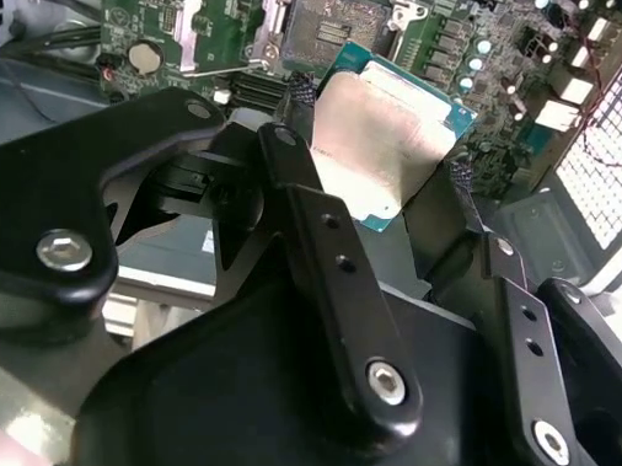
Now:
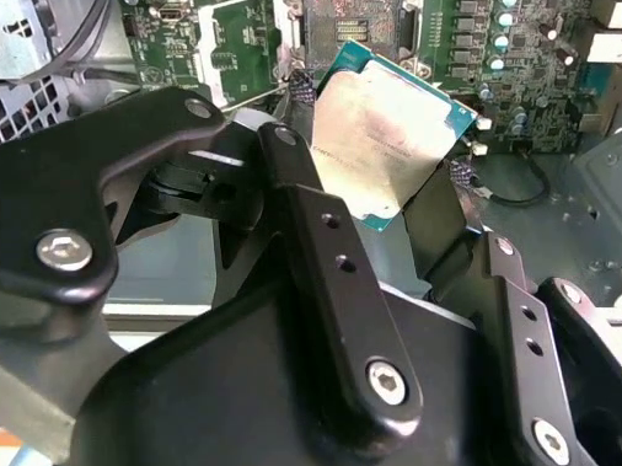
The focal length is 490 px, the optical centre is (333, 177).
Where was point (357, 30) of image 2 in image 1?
[338, 33]
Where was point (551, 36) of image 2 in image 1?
[510, 90]
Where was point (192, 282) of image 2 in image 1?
hidden
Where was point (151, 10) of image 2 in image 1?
out of view
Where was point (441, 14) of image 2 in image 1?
[420, 41]
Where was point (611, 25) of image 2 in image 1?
[563, 96]
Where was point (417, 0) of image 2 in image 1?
[402, 22]
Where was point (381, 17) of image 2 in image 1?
[365, 28]
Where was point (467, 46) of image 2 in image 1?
[435, 78]
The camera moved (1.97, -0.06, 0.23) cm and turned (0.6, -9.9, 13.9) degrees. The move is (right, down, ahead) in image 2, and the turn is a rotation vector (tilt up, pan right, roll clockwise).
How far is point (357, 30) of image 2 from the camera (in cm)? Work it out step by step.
Match in image 1: (338, 33)
Lens distortion: small
With the camera's turn undone = (338, 33) rotated by (-0.6, 9.9, -13.9) degrees = (388, 30)
Disparity in x = 388 - 357 = 31 px
Pixels from centre = 388 - 333 = 55 px
Depth = (focal length * move right - pixels from centre * move ahead) / disparity = (490 * 1.97 - 55 * 0.23) / 31 = (965.3 - 12.65) / 31 = 952.65 / 31 = 30.7 cm
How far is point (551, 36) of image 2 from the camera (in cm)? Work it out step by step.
Match in image 1: (510, 90)
Lens distortion: small
With the camera's turn undone = (510, 90) rotated by (-0.6, 9.9, -13.9) degrees = (583, 35)
Disparity in x = 583 - 551 = 32 px
Pixels from centre = 583 - 333 = 250 px
Depth = (focal length * move right - pixels from centre * move ahead) / disparity = (490 * 1.97 - 250 * 0.23) / 32 = (965.3 - 57.5) / 32 = 907.8 / 32 = 28.4 cm
